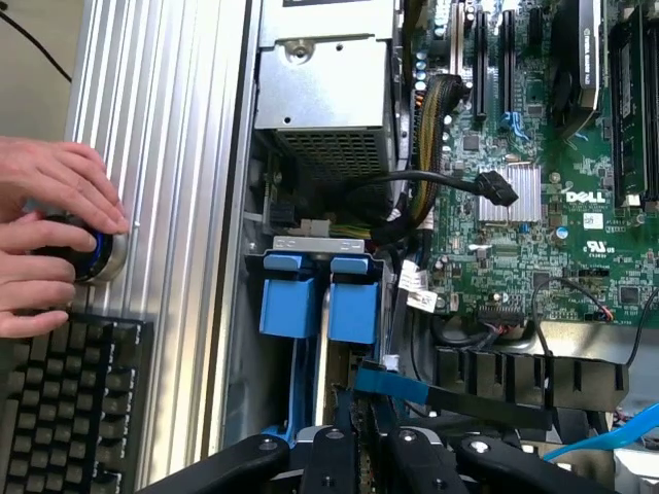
**Between the spot at (264,381) and the keyboard at (63,406), which is further from where the shot was taken? Answer in a sentence.**
Of the pair the keyboard at (63,406) and the spot at (264,381), the one farther out is the keyboard at (63,406).

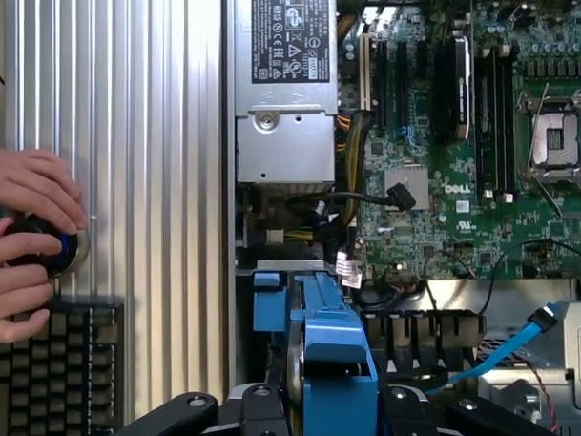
**Between the motherboard at (463,132) and the keyboard at (57,371), which is further from where the shot was taken? Answer in a sentence.**
Of the pair the keyboard at (57,371) and the motherboard at (463,132), the one farther out is the keyboard.

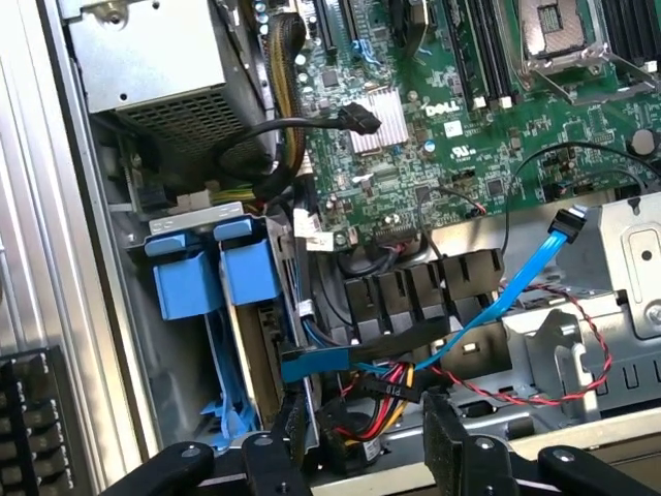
**Between the spot at (155,404) and the spot at (508,364), which is further from where the shot was taken? Answer in a sentence.**
Of the pair the spot at (508,364) and the spot at (155,404), the one farther out is the spot at (508,364).

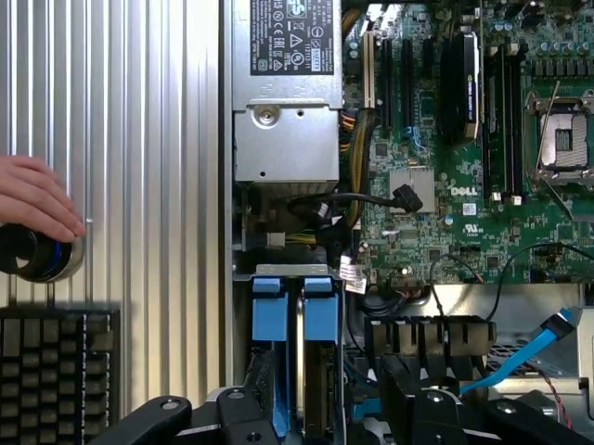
**Between the disk at (299,357) and the spot at (206,61), which is further from where the shot was taken? Answer in a sentence.**
Of the pair the spot at (206,61) and the disk at (299,357), the one farther out is the spot at (206,61).

